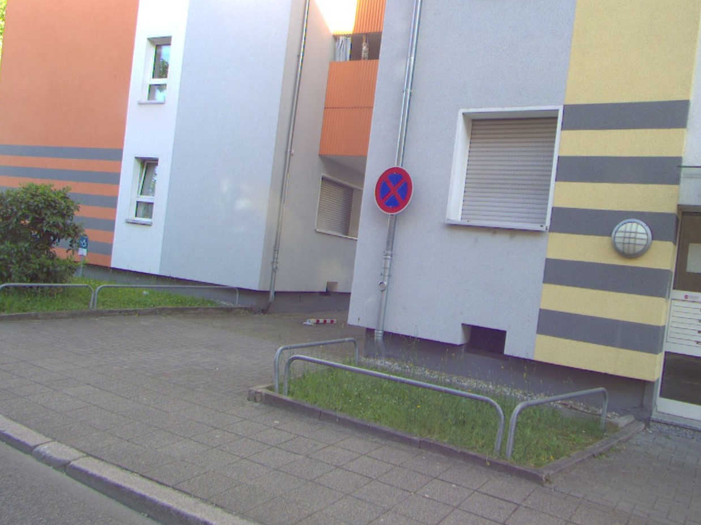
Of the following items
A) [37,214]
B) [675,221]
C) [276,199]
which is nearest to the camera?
[675,221]

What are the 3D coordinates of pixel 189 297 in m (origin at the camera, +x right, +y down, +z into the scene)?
(-3.48, 0.74, 12.57)

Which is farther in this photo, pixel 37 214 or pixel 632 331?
pixel 37 214

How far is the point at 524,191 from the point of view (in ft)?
21.8

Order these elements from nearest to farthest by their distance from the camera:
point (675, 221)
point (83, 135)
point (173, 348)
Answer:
1. point (675, 221)
2. point (173, 348)
3. point (83, 135)

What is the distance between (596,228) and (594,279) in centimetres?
53

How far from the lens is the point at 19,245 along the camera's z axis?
9.59 metres

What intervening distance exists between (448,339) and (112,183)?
1077cm

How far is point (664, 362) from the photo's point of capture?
577 cm

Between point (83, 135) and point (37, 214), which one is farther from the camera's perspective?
point (83, 135)

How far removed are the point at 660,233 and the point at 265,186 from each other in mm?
8350

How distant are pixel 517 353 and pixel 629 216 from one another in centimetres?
187

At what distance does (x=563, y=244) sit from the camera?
19.9 ft

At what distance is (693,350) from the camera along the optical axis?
5.62 meters

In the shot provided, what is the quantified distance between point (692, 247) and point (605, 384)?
1.69 m

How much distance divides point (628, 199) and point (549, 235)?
2.90ft

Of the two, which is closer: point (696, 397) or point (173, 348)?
point (696, 397)

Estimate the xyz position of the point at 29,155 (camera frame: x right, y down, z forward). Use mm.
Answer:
(-8714, -2795, 16191)

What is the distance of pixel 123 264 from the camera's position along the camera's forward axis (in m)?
14.1

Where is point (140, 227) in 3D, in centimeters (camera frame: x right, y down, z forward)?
(-499, -80, 1392)

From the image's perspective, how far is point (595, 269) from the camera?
5.82 metres

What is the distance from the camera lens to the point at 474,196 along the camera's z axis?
7.00 m

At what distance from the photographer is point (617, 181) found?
18.9ft
